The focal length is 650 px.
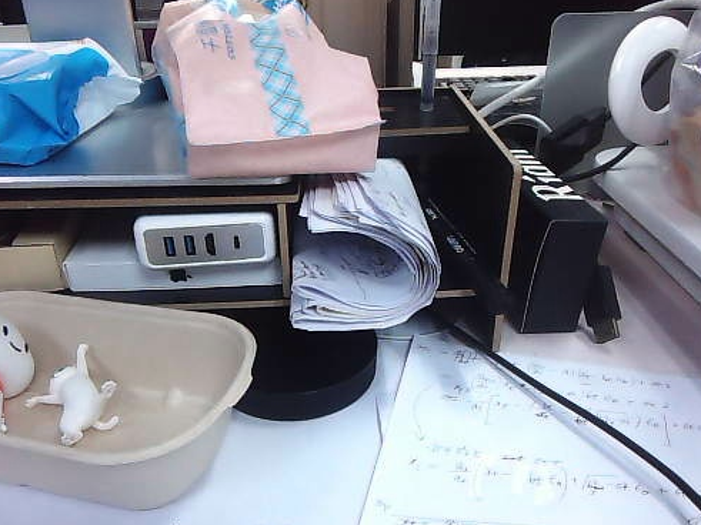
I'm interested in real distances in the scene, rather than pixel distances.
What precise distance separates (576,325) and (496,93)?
411 mm

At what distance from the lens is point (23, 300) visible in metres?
0.371

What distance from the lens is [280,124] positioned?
1.075ft

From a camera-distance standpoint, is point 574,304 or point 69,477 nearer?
point 69,477

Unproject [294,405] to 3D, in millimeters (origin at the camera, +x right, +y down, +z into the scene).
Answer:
(-30, 77, 345)

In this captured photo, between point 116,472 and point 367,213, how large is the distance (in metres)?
0.166

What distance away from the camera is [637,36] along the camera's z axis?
476 millimetres

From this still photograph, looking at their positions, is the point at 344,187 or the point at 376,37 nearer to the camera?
the point at 344,187

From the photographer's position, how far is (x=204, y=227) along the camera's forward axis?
358 mm

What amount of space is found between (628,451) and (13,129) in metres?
0.363

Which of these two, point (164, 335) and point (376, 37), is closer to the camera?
point (164, 335)

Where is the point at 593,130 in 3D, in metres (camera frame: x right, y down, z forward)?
(0.211, -0.114, 0.576)

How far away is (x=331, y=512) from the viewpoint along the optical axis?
11.63 inches

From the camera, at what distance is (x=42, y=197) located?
348 mm

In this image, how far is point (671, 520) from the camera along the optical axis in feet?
0.963

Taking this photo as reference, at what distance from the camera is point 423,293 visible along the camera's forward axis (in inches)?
13.66

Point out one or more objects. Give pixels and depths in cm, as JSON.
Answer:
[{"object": "small white doll", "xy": [77, 394], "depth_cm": 34.1}]

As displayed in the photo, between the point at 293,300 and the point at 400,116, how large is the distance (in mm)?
183
